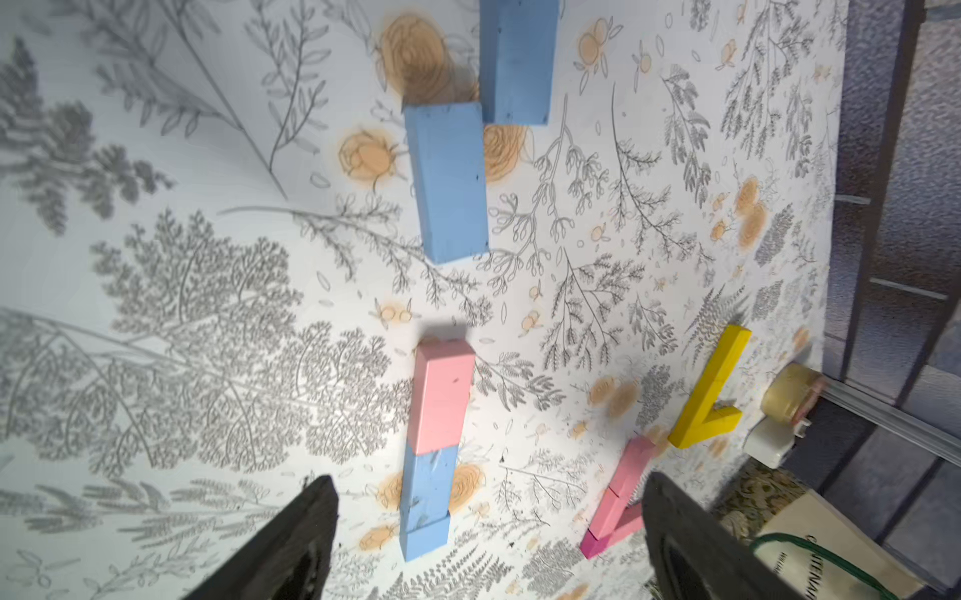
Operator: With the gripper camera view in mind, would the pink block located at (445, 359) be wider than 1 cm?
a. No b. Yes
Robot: b. Yes
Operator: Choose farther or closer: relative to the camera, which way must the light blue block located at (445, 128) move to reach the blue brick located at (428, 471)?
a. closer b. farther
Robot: b. farther
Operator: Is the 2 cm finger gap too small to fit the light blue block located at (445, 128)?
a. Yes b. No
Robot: a. Yes
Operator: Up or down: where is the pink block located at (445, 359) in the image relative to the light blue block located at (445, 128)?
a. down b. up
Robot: a. down
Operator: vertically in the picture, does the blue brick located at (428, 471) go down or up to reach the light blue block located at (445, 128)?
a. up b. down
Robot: a. up
